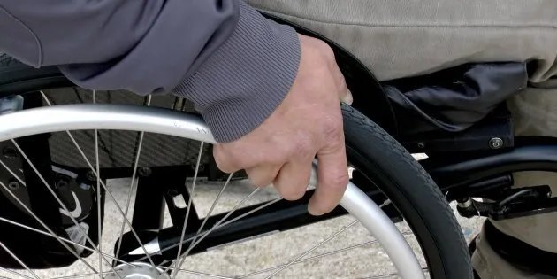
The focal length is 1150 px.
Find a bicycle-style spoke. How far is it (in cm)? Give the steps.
Pixel: (108, 190)
Endpoints: (41, 91), (154, 267)
Span in the image = √((154 - 41)² + (267 - 91)²) = 209 px
Real span ≈ 20.0 cm
Distance from the camera = focal length · real span / span in the image = 1150 · 20.0 / 209 = 110.0 cm
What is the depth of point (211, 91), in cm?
89.5
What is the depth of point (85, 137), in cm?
106.4
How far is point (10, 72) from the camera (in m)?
0.949
